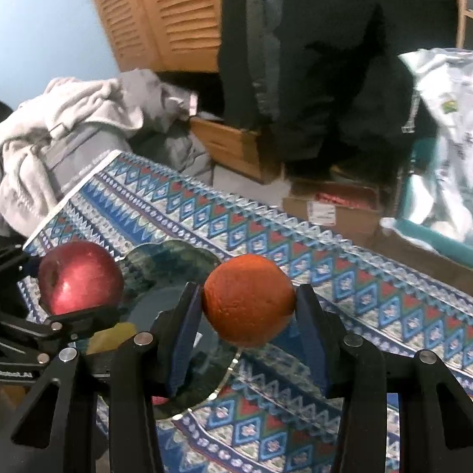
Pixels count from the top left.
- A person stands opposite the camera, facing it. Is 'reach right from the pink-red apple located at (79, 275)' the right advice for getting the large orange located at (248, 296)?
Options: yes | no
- no
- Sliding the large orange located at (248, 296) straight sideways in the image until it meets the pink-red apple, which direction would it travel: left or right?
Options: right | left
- left
